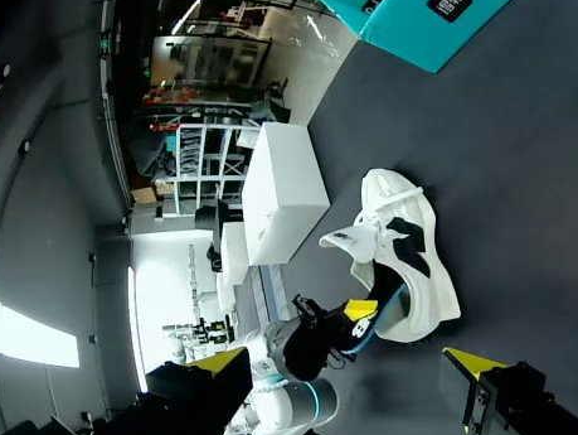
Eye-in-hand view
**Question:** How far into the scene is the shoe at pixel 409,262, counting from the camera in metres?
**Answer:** about 0.32m

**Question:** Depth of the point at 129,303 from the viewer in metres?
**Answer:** about 4.11m

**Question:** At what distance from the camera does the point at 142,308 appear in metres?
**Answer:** about 4.15m

